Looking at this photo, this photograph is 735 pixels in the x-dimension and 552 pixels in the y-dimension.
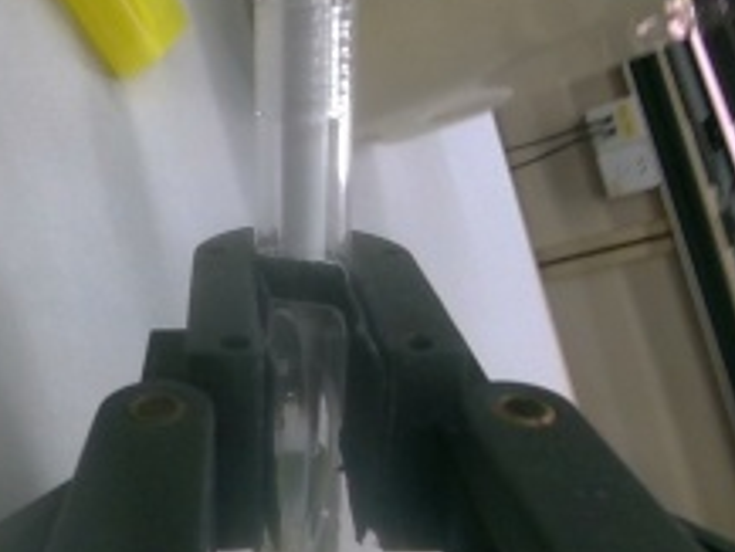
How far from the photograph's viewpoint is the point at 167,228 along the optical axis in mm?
161

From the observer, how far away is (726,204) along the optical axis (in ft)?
5.409

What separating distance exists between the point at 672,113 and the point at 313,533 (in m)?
1.469

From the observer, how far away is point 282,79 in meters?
0.087

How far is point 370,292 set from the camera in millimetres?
87

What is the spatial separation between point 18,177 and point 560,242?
4.848ft

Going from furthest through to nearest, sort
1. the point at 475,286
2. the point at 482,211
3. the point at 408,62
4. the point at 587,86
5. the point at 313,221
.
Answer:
the point at 587,86 > the point at 482,211 > the point at 475,286 > the point at 408,62 > the point at 313,221

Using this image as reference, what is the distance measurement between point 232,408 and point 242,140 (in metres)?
0.137

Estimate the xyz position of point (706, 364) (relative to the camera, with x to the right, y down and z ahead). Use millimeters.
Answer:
(600, 157, 1470)

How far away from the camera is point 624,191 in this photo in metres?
1.459

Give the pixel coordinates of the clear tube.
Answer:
(303, 96)

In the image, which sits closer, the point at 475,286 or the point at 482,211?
the point at 475,286

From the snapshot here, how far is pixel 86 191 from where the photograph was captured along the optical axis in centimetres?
14.1

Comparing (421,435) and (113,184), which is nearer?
(421,435)

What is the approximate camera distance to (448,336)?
79mm

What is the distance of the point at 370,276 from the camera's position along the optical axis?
9.1 centimetres

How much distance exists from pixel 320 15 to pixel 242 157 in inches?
4.53

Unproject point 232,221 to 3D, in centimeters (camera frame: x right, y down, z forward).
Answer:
(-3.5, -1.4, 18.5)
